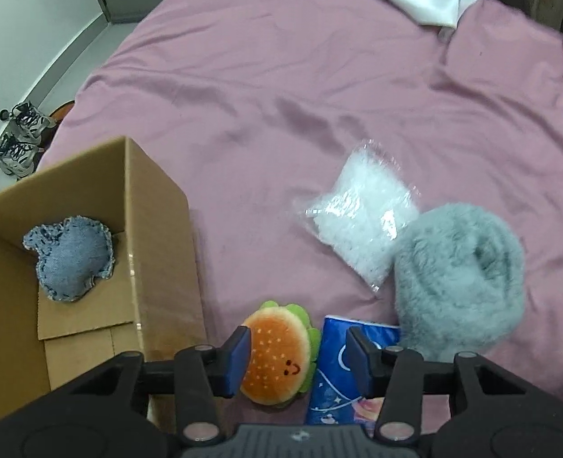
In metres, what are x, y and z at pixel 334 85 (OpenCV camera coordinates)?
(0.045, -0.124, 0.269)

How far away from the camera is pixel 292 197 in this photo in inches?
9.05

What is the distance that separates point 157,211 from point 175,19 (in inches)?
12.11

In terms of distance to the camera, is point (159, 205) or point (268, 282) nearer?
point (159, 205)

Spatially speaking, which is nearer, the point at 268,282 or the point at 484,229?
the point at 484,229

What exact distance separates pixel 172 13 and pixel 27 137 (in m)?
0.81

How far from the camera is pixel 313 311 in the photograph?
0.20 m

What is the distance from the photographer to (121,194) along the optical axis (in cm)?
18.9

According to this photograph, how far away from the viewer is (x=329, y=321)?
0.18 metres

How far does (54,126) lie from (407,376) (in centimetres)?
117.3

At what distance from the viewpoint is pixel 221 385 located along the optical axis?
9.1 cm

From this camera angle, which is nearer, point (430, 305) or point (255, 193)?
point (430, 305)

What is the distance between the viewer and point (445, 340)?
139 millimetres

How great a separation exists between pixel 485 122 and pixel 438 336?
212 millimetres

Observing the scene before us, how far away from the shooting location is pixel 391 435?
54mm

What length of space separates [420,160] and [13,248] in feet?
1.05

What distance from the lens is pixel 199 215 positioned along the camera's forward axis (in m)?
0.23

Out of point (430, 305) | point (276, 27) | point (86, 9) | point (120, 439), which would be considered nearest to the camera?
point (120, 439)

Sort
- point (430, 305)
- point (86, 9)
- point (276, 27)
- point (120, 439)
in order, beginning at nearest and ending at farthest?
point (120, 439) → point (430, 305) → point (276, 27) → point (86, 9)

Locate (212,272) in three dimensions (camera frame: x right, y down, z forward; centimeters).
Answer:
(-4.6, 2.8, 21.9)

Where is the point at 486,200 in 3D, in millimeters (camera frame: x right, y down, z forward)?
(151, -24, 214)

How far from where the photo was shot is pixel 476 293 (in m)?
0.14

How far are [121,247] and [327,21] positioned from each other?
0.997ft
